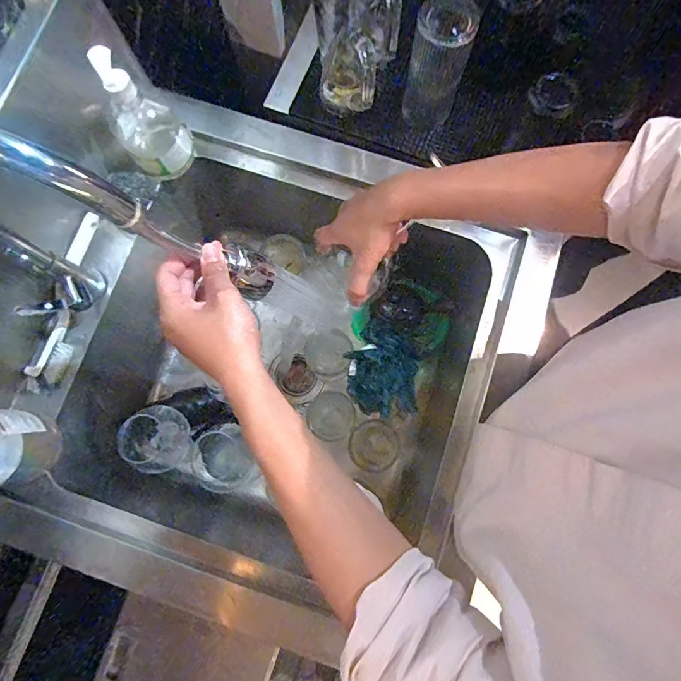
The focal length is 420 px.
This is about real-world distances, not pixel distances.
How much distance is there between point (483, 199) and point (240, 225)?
1.773 feet

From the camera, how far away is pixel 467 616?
0.28 metres

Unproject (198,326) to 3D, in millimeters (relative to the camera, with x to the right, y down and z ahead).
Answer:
(-114, -11, 336)

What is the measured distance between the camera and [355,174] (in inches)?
23.72

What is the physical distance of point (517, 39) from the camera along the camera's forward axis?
0.52 m

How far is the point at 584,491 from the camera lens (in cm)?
28.2

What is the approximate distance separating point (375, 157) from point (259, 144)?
6.73 inches

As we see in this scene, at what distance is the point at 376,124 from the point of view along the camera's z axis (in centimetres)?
60.0

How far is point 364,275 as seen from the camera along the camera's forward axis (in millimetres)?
469

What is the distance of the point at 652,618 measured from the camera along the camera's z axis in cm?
20.6

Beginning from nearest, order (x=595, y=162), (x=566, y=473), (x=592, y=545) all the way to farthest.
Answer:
(x=592, y=545) < (x=566, y=473) < (x=595, y=162)

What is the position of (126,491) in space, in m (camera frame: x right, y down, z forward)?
(-0.295, 0.208, 0.576)

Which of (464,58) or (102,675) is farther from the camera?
(102,675)

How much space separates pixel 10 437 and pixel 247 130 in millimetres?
498

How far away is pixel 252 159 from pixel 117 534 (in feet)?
1.76

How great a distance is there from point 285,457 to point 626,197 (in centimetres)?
32.2

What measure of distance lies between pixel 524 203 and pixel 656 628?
309mm

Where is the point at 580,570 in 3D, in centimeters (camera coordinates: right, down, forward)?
(14.6, 13.9, 25.3)

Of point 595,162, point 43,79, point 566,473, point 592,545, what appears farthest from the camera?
point 43,79

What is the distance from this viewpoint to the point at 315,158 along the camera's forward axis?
0.60 m

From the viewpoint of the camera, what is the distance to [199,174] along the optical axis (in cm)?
73.5

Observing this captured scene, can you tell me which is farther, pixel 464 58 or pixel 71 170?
pixel 464 58

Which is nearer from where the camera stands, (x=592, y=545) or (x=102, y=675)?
(x=592, y=545)
